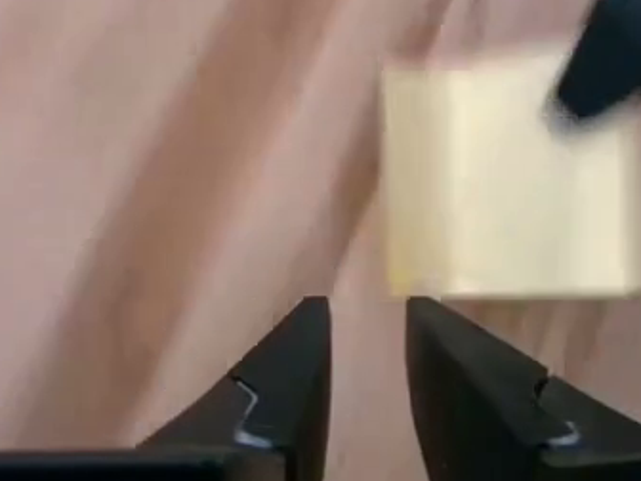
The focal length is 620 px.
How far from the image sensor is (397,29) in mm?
245

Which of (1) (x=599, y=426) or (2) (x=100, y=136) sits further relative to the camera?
(2) (x=100, y=136)

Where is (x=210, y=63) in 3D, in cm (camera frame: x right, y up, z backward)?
(-4.2, 6.7, -23.2)

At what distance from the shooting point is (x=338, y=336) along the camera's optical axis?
21.2 centimetres

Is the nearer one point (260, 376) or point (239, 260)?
point (260, 376)

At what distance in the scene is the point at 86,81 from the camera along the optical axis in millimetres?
226

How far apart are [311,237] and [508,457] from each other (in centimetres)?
15.9

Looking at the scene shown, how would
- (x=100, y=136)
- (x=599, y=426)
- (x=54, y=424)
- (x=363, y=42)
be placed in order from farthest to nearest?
(x=363, y=42) → (x=100, y=136) → (x=54, y=424) → (x=599, y=426)

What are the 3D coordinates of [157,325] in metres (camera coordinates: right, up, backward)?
(-0.054, -0.028, -0.207)

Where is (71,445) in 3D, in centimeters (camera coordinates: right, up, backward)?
(-7.8, -6.4, -19.5)

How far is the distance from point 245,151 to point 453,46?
0.312ft

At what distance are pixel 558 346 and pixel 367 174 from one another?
0.301 feet

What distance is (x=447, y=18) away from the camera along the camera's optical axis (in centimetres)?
24.9

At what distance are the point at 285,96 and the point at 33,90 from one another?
0.092m

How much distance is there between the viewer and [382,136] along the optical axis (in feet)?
0.762

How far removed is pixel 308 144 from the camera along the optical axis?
22.9 cm

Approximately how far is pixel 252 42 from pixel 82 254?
0.332 feet

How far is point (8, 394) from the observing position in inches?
7.72

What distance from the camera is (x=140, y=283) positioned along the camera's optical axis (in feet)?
0.687

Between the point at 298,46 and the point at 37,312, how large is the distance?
13.5 cm

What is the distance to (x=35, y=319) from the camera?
0.203 metres

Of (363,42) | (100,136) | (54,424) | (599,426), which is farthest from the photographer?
(363,42)
